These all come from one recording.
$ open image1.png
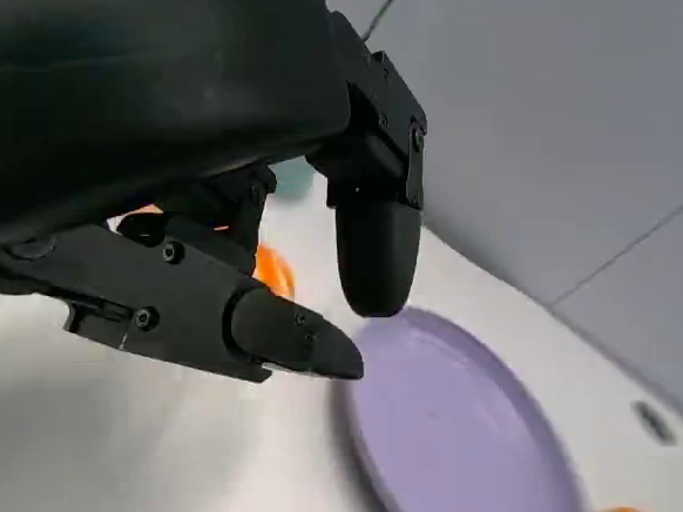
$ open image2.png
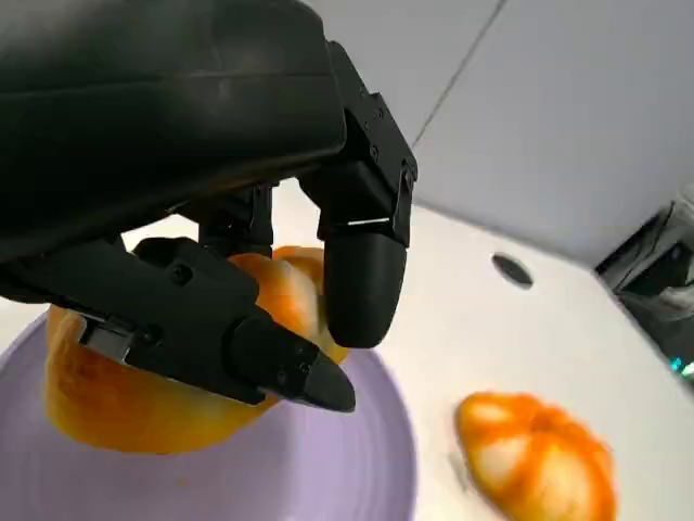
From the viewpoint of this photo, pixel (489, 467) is 227 mm away.
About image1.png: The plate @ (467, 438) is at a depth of 300 mm.
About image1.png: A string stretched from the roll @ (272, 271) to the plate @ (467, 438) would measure 169 mm.
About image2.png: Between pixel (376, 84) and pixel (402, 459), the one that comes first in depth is pixel (402, 459).
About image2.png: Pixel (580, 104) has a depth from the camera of 400 mm.
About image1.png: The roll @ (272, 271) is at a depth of 262 mm.
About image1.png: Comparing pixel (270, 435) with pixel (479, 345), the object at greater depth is pixel (479, 345).
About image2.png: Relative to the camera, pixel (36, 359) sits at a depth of 184 mm.
